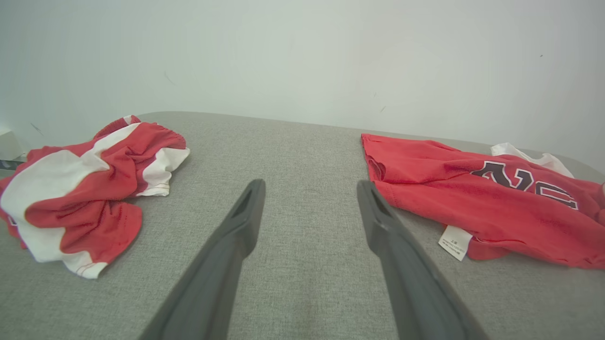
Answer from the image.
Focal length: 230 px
Verify: the spot at x=434, y=79 has smaller depth from the camera than the spot at x=135, y=162. Return a boolean.
false
When you look at this photo, can you tell me which of the two, the spot at x=247, y=273 or the spot at x=203, y=131, is positioned farther away from the camera that took it?
I'd go with the spot at x=203, y=131.
What's the camera's distance to the spot at x=521, y=124, in mm?
Maybe 664 mm.
What's the as-the-crow-flies distance from the spot at x=544, y=83 to the spot at x=247, y=273, in mm?
Estimated: 909 mm.
